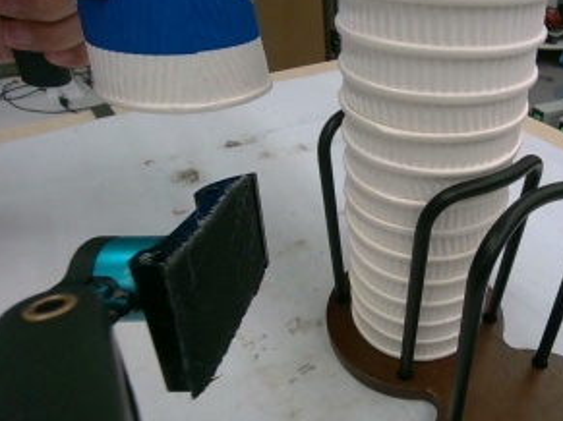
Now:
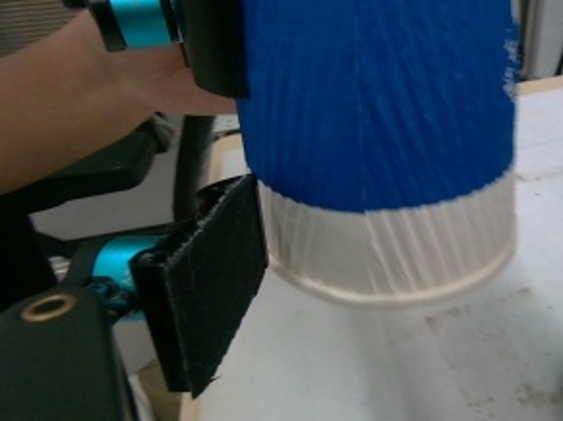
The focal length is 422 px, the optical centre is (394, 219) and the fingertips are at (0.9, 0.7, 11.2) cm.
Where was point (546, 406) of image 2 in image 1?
[312, 330]
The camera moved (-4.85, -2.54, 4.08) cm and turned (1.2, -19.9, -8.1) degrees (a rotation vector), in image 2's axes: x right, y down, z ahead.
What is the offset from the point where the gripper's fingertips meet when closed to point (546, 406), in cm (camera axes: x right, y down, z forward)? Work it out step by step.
Match in image 1: (312, 330)
Lens distortion: small
Without the rotation = (312, 330) rotated by (-1.2, 19.9, 8.1) degrees = (444, 336)
Shift in x = 444 - 546 = -102 px
Pixels from centre = 444 - 394 = 50 px
Depth = (focal length · move right - pixels from centre · move ahead) / shift = (422 · (-4.85) - 50 · 4.08) / (-102) = (-2046.7 - 204) / (-102) = -2250.7 / (-102) = 22.1 cm
Right of the camera ≈ 8.1 cm
Down from the camera ≈ 9.9 cm
Offset = (right, down, depth) - fingertips = (8.1, 9.9, 22.1) - (0.9, 0.7, 11.2) = (7.2, 9.2, 10.9) cm
Would closing now pinch that exact spot? no
